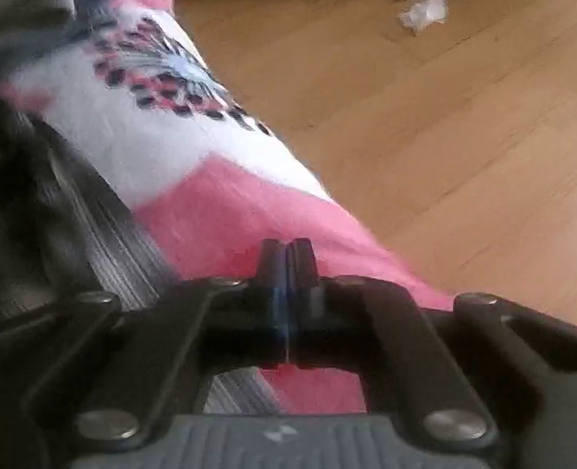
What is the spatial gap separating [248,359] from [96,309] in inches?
0.98

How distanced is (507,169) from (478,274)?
22.4cm

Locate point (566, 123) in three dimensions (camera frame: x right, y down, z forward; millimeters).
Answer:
(533, -194, 1026)

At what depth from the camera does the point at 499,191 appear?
3.089ft

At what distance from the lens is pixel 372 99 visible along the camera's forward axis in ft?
3.62

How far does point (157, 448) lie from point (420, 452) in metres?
0.03

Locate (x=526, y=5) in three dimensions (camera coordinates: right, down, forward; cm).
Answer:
(58.6, -53.8, 127.5)

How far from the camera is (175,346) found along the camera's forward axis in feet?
0.25

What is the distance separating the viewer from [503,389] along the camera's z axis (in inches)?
2.83

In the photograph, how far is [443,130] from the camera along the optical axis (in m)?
1.04

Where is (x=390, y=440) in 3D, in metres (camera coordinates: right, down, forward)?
(0.011, 0.022, 0.059)

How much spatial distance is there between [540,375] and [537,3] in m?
1.46

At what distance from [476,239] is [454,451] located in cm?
87.8

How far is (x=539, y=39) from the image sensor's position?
118.8 cm

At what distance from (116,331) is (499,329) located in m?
0.06

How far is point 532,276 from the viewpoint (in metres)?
0.84

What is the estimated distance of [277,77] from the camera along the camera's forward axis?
46.07 inches

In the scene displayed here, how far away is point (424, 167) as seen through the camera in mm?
990
